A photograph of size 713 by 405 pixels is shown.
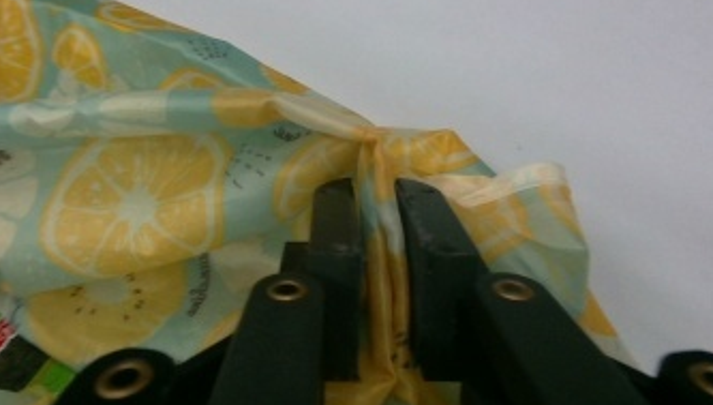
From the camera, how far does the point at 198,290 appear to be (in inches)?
4.70

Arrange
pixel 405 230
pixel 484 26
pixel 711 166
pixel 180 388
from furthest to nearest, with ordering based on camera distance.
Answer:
pixel 484 26, pixel 711 166, pixel 405 230, pixel 180 388

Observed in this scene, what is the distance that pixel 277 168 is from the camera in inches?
4.16

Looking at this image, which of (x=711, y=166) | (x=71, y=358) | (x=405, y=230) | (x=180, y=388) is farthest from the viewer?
(x=711, y=166)

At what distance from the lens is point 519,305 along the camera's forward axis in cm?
6.8

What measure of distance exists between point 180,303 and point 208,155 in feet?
0.134

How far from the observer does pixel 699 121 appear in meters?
0.164

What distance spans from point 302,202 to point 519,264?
0.049 metres

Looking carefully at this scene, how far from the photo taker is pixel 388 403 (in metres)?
0.079

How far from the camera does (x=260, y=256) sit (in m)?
0.119

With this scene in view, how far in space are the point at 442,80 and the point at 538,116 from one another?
3.9 centimetres

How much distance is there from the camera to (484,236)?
9.9 centimetres

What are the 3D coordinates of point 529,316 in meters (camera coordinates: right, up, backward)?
(0.024, -0.016, -0.066)

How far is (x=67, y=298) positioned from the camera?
0.123 metres

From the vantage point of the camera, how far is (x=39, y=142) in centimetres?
10.2

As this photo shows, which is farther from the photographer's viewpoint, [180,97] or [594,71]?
[594,71]

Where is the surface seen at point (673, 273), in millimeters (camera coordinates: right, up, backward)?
(95, -21, -145)

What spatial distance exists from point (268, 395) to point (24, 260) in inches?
3.02

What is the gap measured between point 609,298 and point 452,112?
82mm

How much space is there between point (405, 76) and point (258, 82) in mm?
74

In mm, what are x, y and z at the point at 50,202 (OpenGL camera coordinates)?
(-70, 0, -102)

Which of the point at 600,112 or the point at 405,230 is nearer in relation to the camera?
the point at 405,230

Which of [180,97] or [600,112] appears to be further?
[600,112]
